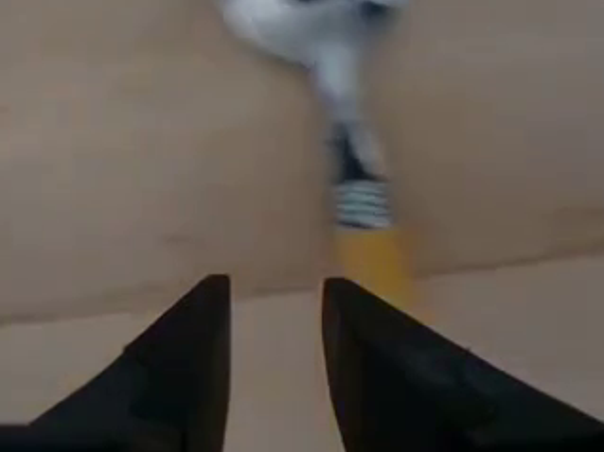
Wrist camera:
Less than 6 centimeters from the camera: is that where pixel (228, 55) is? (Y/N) N
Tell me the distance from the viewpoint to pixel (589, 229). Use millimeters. Pixel (589, 229) sits about 145 millimeters away.
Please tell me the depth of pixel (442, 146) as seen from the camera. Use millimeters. 142 millimeters.
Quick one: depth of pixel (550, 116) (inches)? Approximately 5.5 inches.
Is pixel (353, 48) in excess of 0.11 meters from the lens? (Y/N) Y
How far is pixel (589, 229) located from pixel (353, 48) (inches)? Somewhere around 2.6 inches.
